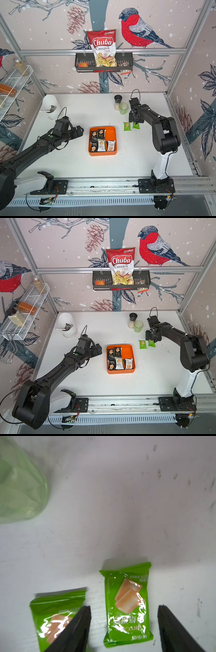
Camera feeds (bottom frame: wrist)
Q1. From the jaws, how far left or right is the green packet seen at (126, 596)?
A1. Probably 0.003 metres right.

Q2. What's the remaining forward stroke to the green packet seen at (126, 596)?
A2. About 0.022 metres.

